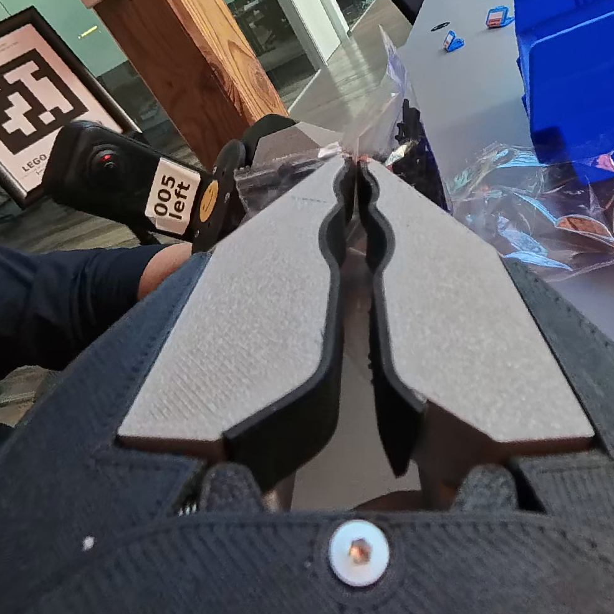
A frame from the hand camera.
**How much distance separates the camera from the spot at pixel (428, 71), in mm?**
588

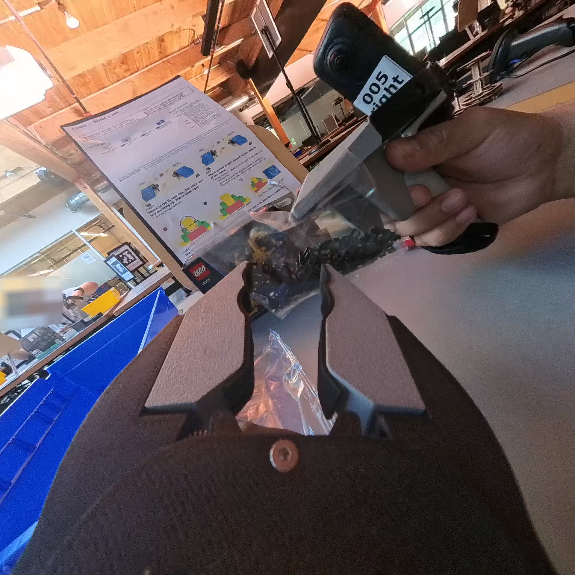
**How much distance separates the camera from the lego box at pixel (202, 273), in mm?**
314

